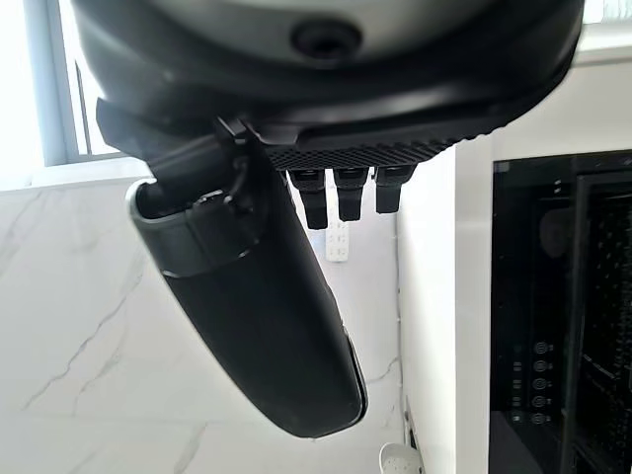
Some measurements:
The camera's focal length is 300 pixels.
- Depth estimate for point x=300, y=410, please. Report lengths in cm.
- 7.9 cm.
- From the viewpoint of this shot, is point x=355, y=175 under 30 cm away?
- Yes.
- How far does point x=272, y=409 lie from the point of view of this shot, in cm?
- 7.9 cm.
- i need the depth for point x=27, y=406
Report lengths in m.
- 1.024 m.
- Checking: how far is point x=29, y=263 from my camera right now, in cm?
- 96.3 cm.
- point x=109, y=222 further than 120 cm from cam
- No.
